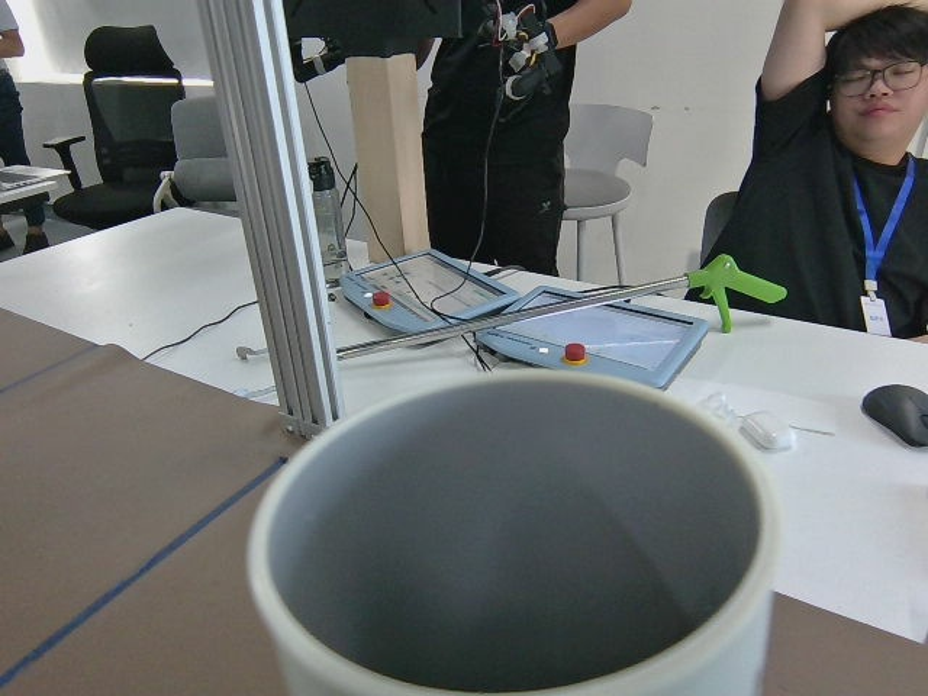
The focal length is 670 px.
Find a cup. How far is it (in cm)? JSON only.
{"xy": [532, 529], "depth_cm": 18.2}
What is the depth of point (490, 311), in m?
1.089
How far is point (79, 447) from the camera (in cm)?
68.4
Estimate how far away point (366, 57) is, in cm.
119.5
